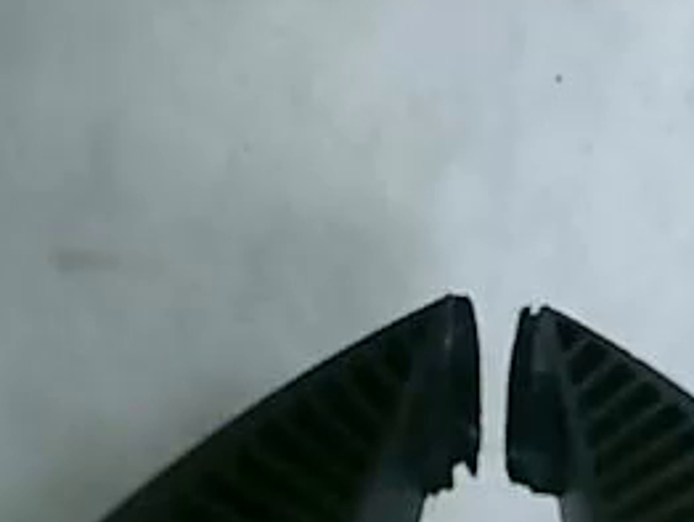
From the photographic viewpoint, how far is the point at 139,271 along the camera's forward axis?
0.518 feet

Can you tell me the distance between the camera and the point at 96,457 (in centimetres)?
15.8

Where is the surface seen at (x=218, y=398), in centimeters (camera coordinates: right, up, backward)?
(-1.6, -1.7, -15.9)

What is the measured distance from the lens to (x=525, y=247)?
0.531 feet

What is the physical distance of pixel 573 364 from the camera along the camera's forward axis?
12.1 cm

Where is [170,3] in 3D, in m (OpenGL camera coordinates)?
(-0.023, 0.034, -0.158)

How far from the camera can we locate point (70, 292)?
15.7 centimetres

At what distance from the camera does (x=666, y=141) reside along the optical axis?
6.46 inches

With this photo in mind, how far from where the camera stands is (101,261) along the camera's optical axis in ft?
0.517

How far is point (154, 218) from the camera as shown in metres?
0.158

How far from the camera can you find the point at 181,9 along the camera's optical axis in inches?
6.24

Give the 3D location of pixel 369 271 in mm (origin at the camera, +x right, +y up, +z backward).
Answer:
(3, -1, -161)
